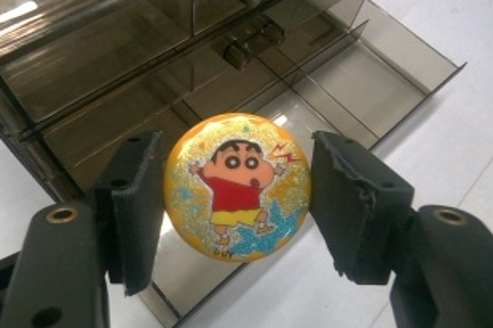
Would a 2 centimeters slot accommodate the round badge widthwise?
no
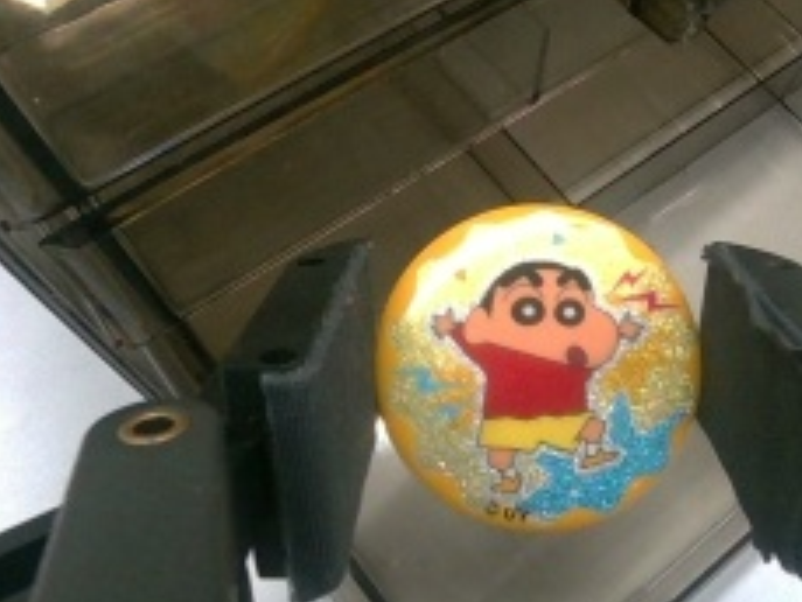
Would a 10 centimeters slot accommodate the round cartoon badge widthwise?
yes
